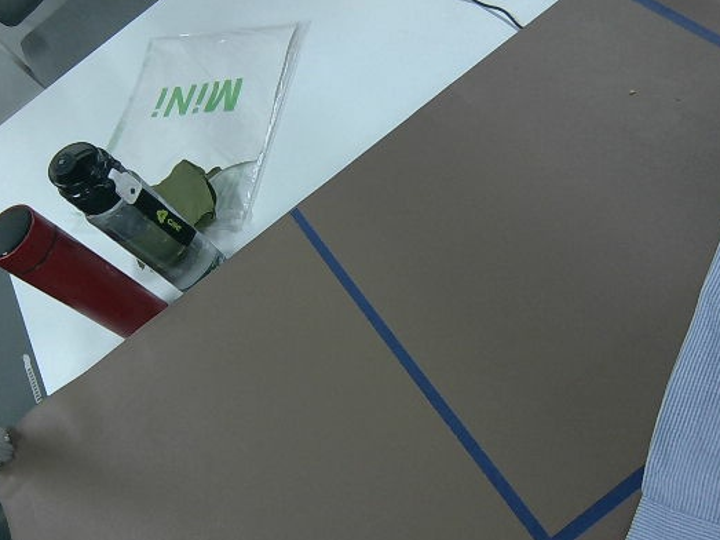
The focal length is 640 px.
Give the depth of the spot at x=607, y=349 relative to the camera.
49 cm
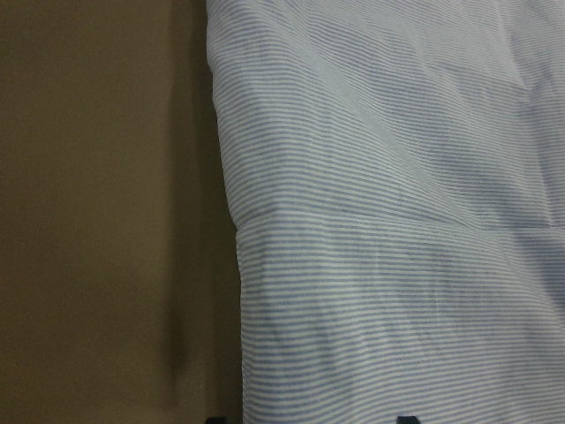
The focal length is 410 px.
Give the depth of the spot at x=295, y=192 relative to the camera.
17 cm
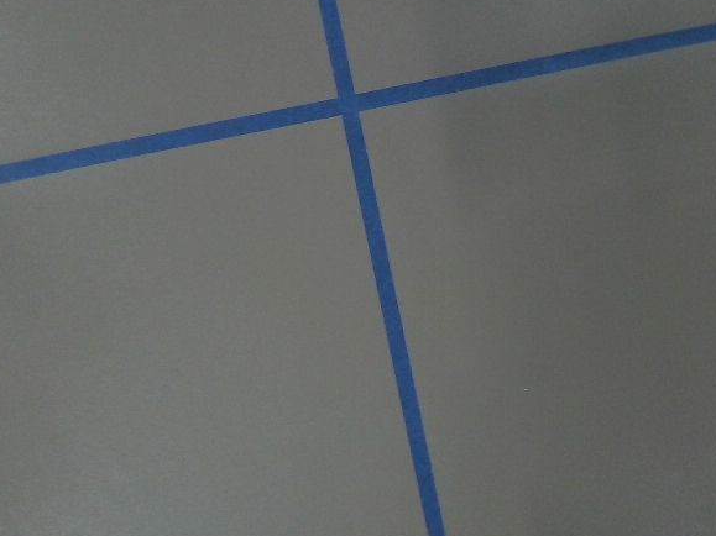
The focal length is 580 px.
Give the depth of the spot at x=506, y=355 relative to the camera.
33 cm
